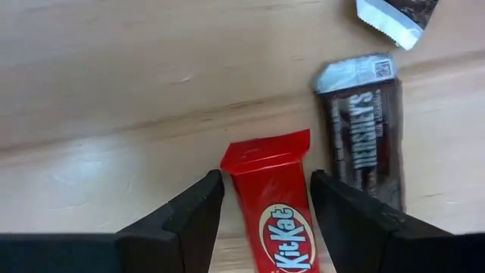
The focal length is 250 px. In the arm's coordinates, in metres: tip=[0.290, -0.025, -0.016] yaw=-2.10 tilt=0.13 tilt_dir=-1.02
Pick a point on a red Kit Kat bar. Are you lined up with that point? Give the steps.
Red Kit Kat bar: pixel (261, 161)
Where the gripper would land: (267, 181)
Offset right in the image ≈ -0.004 m
Offset up in the image ≈ 0.014 m
Image right, in the arm's axes = (cos(yaw), sin(yaw)) = (cos(-2.10), sin(-2.10)) = (-0.505, -0.863)
Image up, in the arm's axes = (-sin(yaw), cos(yaw)) = (0.863, -0.505)
Move = offset right · image right + offset up · image up = -0.004 · (-0.505, -0.863) + 0.014 · (0.863, -0.505) = (0.014, -0.004) m
New position = tip + move = (0.290, -0.025) + (0.014, -0.004) = (0.304, -0.029) m
Distance to move = √(0.014² + (-0.004)²) = 0.015 m
Lined up (within 0.02 m)? 0.015 < 0.02, so yes
